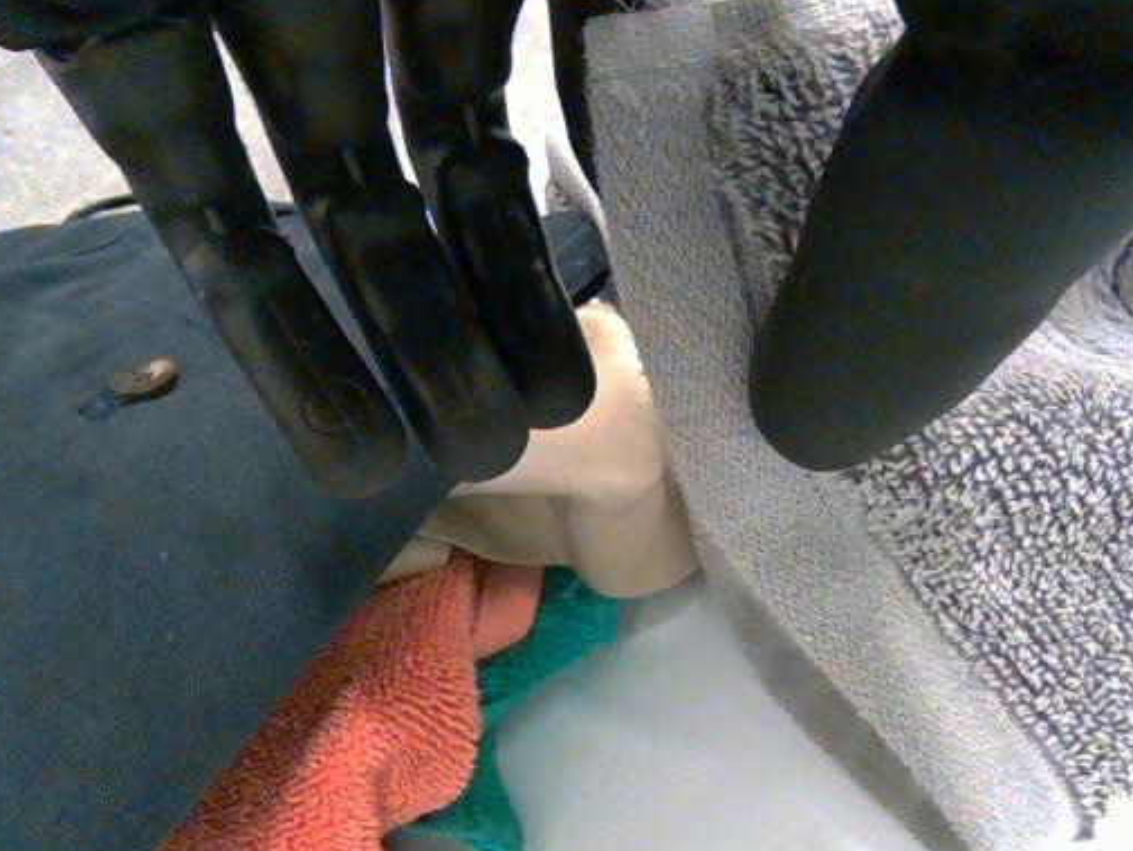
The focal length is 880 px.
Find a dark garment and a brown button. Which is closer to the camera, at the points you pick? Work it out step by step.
Dark garment: at (104, 587), depth ≈ 15.9 cm
Brown button: at (149, 380), depth ≈ 20.9 cm
Compare the depths: 15.9 < 20.9
Closer to the camera: dark garment
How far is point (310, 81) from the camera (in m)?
0.11
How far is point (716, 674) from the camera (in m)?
0.23
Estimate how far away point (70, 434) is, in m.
0.19
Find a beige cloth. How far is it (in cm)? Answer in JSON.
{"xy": [588, 504], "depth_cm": 21.3}
